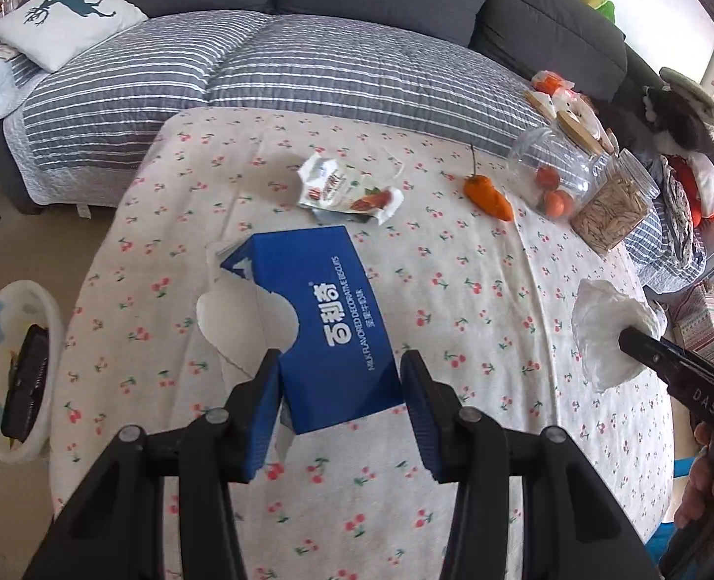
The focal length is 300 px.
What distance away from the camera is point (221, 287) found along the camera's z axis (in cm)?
12.4

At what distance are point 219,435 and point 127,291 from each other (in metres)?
0.191

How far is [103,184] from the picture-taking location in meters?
0.409

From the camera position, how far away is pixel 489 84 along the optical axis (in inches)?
16.28

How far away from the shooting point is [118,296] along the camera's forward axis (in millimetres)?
184

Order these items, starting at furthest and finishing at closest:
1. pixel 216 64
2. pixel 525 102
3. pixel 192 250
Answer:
pixel 525 102
pixel 216 64
pixel 192 250

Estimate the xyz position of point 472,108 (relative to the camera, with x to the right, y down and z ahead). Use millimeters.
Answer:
(174, -264, 367)

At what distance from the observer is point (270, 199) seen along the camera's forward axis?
25.6 centimetres

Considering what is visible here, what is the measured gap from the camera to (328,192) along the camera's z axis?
265mm

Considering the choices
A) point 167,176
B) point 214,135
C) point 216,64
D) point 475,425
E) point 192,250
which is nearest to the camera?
point 475,425

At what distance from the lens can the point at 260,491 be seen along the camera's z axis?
0.147 metres

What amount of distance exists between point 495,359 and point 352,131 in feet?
0.961

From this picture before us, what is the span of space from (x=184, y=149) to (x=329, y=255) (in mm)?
257

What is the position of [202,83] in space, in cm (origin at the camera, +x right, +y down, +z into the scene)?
(-21.9, -29.8, 32.1)

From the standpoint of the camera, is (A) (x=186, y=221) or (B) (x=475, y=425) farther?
(A) (x=186, y=221)

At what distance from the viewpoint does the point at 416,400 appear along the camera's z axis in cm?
9.6

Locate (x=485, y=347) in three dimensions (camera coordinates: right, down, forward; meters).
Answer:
(0.106, 0.047, 0.233)

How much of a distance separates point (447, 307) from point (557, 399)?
5.41 inches

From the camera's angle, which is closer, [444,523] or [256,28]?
[444,523]

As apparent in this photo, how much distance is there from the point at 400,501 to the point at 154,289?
9.05 inches

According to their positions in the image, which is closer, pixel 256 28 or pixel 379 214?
pixel 379 214

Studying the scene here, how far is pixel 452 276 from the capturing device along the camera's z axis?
0.260 meters

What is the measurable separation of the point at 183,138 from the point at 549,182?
0.447 metres
